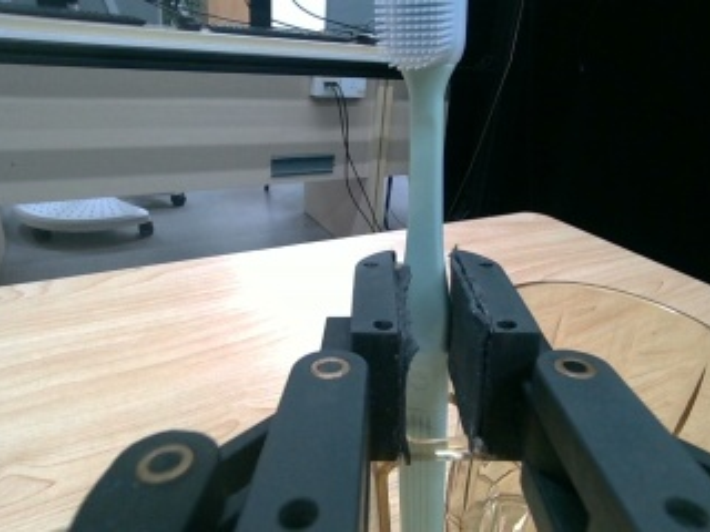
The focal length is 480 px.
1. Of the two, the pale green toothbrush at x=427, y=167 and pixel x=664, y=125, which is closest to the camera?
the pale green toothbrush at x=427, y=167
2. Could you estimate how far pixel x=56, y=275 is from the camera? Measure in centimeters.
around 151.1 centimeters
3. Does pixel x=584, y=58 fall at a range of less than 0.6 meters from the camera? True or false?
false
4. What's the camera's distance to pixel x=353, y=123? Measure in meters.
around 1.503 meters
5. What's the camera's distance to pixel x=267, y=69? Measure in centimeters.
around 103.8 centimeters
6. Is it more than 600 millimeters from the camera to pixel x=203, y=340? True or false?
false
